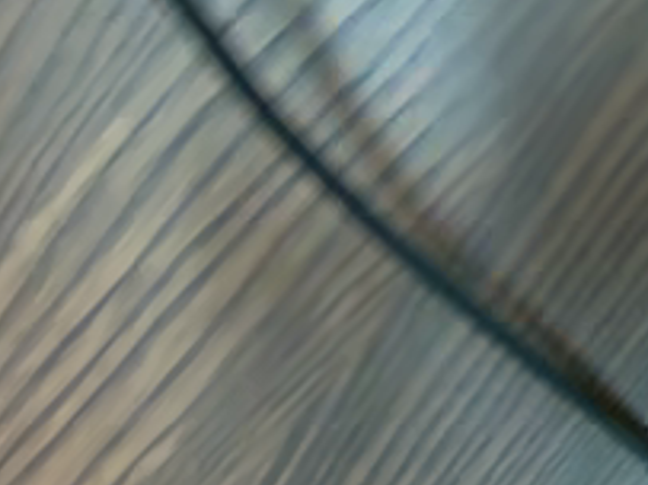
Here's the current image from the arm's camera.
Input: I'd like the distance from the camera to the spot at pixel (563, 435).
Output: 8.8 inches.
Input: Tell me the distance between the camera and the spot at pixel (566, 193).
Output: 8.4 inches.
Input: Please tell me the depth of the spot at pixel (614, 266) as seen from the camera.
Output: 8.5 inches.
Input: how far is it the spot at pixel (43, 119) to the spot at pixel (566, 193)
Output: 4.4 inches.
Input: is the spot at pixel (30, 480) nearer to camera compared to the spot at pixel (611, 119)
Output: Nope.
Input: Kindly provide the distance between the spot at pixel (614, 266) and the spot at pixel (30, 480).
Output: 5.5 inches.
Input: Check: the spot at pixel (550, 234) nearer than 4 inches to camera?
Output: Nope.
